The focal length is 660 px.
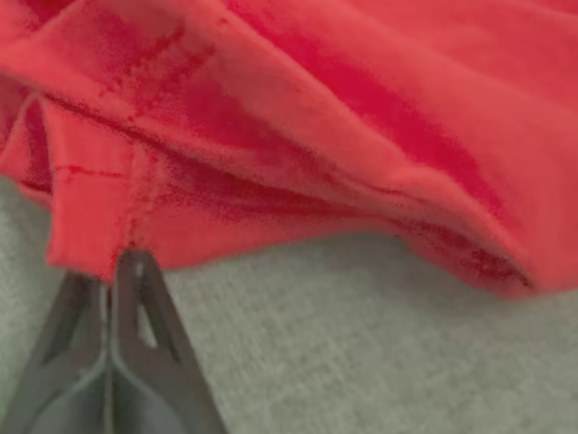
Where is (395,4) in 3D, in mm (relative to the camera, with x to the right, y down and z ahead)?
(23, -48, 159)

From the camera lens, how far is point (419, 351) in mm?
117

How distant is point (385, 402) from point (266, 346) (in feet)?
0.067

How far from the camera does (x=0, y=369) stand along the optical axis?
81mm

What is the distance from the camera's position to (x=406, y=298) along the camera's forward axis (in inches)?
4.77

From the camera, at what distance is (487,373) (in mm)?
122

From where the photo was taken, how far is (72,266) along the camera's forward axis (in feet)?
0.285

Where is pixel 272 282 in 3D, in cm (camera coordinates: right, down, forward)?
(-0.3, 1.1, 11.0)

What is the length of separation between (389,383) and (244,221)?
3.4 cm

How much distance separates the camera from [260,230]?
111mm

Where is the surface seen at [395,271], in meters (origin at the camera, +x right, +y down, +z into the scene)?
(0.017, 0.009, 0.123)

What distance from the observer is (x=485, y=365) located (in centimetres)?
12.3

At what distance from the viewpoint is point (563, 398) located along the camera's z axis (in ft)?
0.422

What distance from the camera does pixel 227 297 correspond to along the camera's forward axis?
0.104 metres
